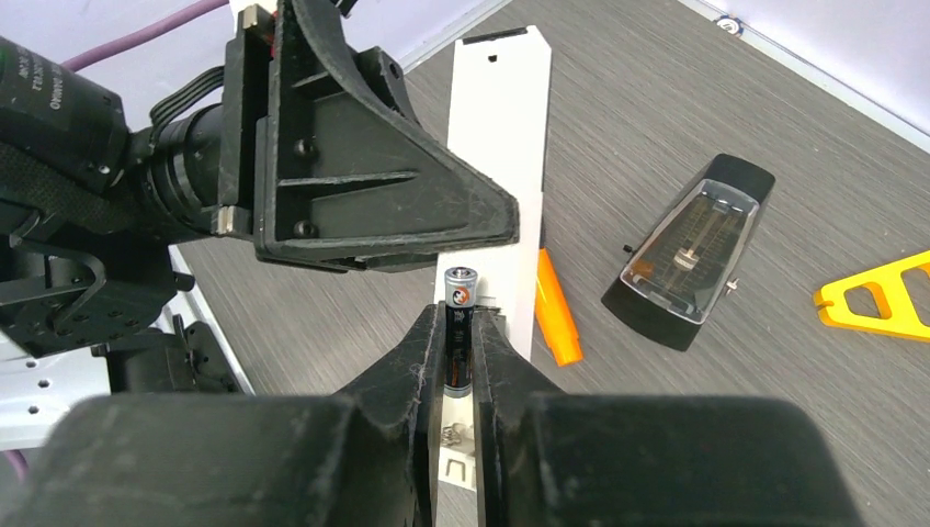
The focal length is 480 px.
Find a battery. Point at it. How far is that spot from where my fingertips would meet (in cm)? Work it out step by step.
Where the fingertips would meet: pixel (457, 319), depth ≈ 14.9 cm
Battery: pixel (460, 275), depth ≈ 14.8 cm
Ahead = object depth − fingertip depth = 14.8 − 14.9 = -0.1 cm
Right of the fingertips ≈ 0.1 cm
Down from the fingertips ≈ -1.4 cm
Distance = √(ahead² + right² + down²) = √((-0.1)² + 0.1² + (-1.4)²) = 1.4 cm
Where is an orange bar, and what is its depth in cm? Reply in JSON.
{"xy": [553, 315], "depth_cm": 45.2}
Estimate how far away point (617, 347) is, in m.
0.461
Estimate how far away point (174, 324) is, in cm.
52.9
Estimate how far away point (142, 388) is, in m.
0.369
